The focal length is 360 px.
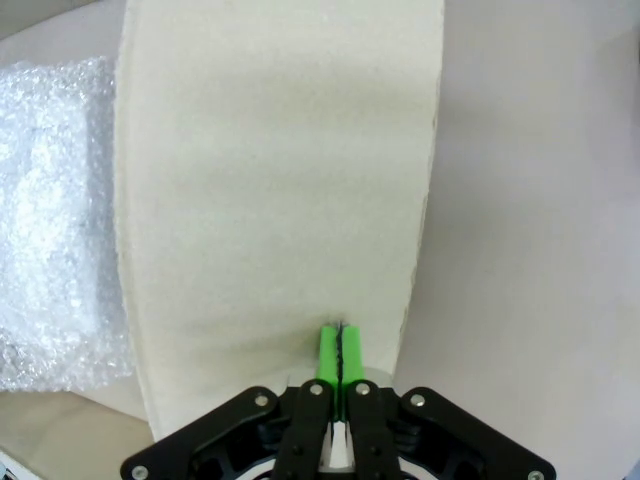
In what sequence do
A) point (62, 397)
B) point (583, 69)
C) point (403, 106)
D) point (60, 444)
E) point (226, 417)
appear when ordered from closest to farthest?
1. point (226, 417)
2. point (403, 106)
3. point (583, 69)
4. point (60, 444)
5. point (62, 397)

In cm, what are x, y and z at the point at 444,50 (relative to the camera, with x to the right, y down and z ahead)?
(6.9, -11.0, 16.9)

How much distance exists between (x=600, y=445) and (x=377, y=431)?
34.5 centimetres

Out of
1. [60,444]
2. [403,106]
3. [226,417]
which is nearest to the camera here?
[226,417]

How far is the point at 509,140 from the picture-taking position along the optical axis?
0.179 m

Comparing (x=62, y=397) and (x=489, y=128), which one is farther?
(x=62, y=397)

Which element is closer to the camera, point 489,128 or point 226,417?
point 226,417

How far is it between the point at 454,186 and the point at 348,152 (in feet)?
0.329

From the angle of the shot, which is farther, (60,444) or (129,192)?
(60,444)

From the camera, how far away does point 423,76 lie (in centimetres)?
11.2

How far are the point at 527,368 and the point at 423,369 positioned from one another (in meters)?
0.081

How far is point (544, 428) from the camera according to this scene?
0.235 m

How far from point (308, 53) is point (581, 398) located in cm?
31.5

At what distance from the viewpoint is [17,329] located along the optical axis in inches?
9.44

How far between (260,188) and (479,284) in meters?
0.155

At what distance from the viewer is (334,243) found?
125 millimetres

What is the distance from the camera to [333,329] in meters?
0.135

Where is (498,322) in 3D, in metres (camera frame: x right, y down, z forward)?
(0.117, 0.049, 0.212)

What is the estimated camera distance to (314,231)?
0.122 meters

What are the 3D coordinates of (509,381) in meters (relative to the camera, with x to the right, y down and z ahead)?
(0.138, 0.097, 0.224)

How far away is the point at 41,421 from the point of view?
0.230 m

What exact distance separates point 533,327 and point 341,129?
0.633 ft

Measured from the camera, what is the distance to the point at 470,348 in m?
0.219
